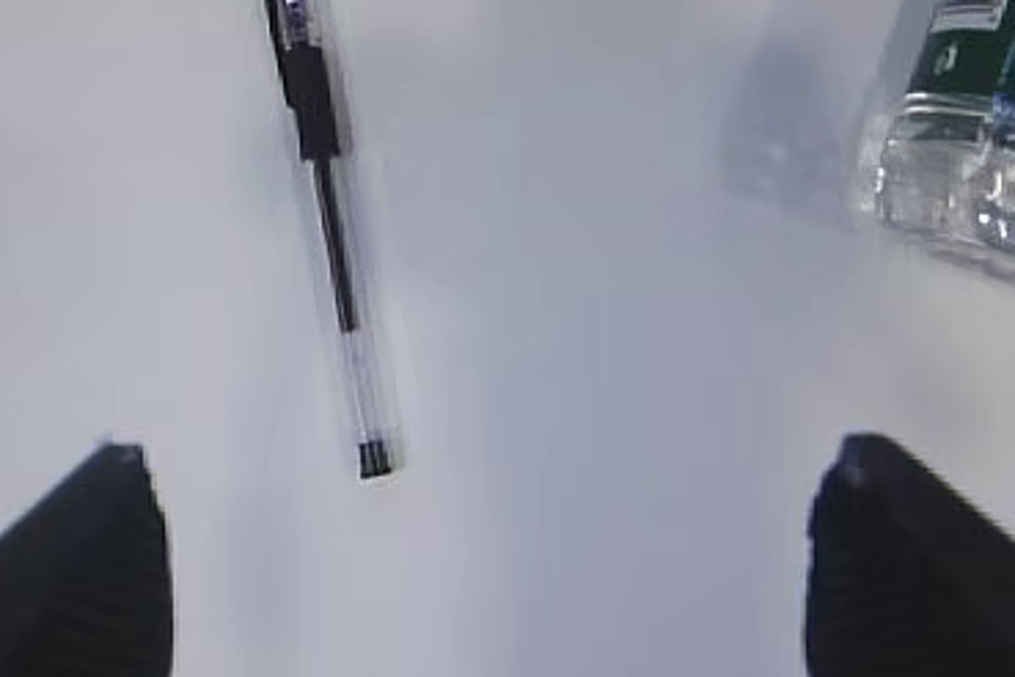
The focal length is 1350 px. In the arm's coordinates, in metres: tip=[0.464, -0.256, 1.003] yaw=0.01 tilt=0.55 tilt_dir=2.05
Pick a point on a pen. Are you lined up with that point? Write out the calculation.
Pen: at (325, 177)
Where the gripper would land: (702, 346)
Error right in the picture ~ -0.098 m
Error up in the picture ~ 0.044 m
Picture right, in the arm's axes = (cos(yaw), sin(yaw)) = (cos(0.01), sin(0.01)) = (1.000, 0.010)
Picture up, in the arm's axes = (-sin(yaw), cos(yaw)) = (-0.010, 1.000)
Move = error right * picture right + error up * picture up = -0.098 * (1.000, 0.010) + 0.044 * (-0.010, 1.000) = (-0.098, 0.043) m
New position = tip + move = (0.464, -0.256) + (-0.098, 0.043) = (0.366, -0.213) m
Length of the move = sqrt((-0.098)**2 + 0.043**2) = 0.107 m
Lined up (within 0.02 m)? 0.107 >= 0.02, so no
